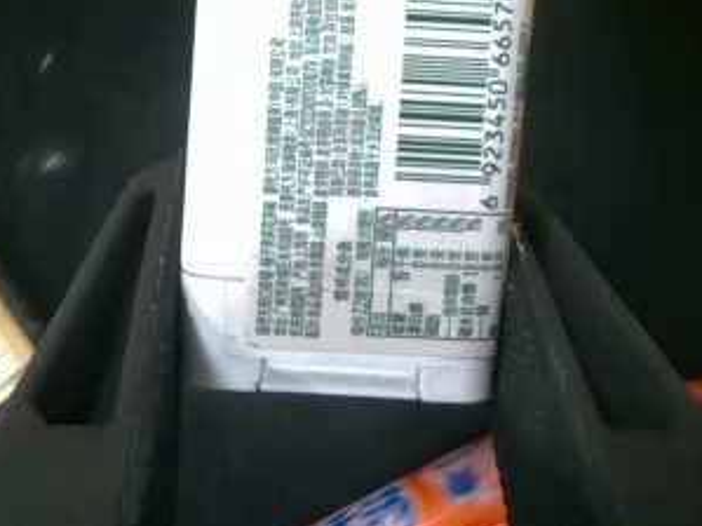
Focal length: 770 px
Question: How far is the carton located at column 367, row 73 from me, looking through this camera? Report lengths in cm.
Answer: 10.8 cm

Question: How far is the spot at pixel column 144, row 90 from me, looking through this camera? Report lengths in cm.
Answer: 25.5 cm

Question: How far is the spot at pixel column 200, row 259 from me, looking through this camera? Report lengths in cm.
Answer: 11.0 cm

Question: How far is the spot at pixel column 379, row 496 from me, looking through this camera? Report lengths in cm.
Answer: 24.0 cm

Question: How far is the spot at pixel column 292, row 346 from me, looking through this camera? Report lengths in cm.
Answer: 11.0 cm

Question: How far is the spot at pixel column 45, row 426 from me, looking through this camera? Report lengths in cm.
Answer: 8.7 cm

